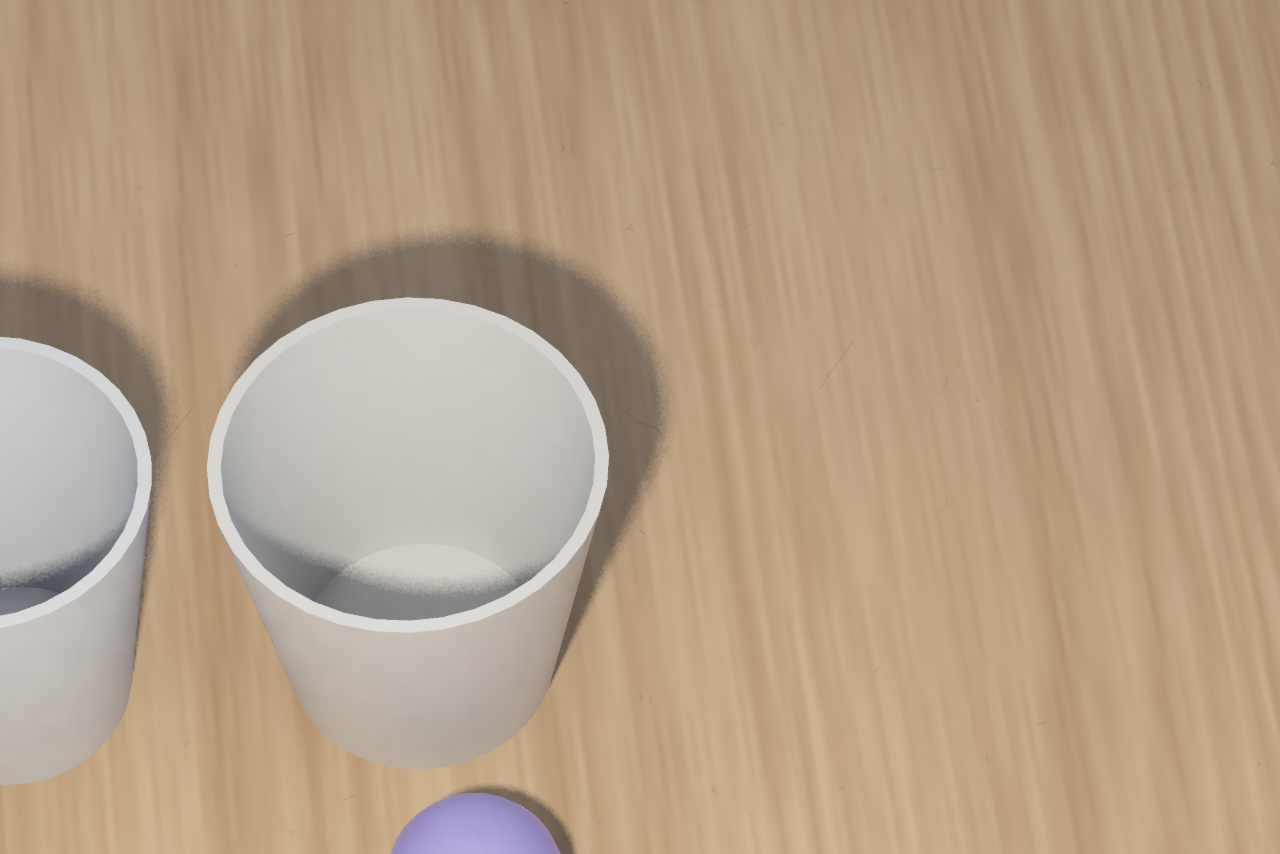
Give the depth of the point at (979, 237) relative to the camera. (Unit: m) No need to be exact.
Answer:
1.3 m
depth of the point at (51, 513)
(Unit: m) No need to be exact.
Answer:
1.2 m
What is the distance between the camera and the cup at (411, 520) in m? No need to be exact.
Answer:
1.2 m
how far away is the point at (1244, 275) from the camera in this shot
(Unit: m) No need to be exact.
Answer:
1.3 m
what depth is the point at (581, 535) at
(Unit: m) No need to be exact.
Answer:
1.2 m
